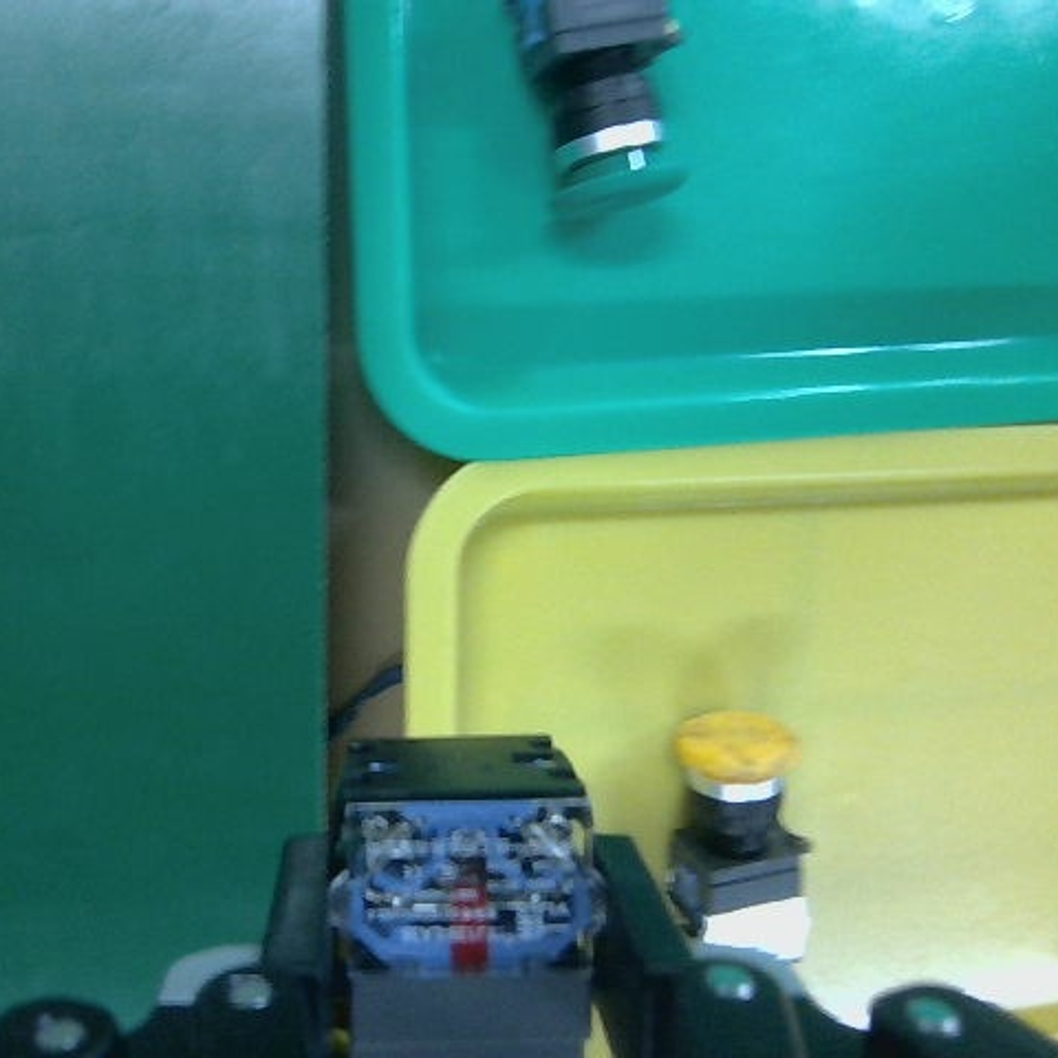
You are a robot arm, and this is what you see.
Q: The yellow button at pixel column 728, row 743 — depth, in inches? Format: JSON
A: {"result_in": 13.0}
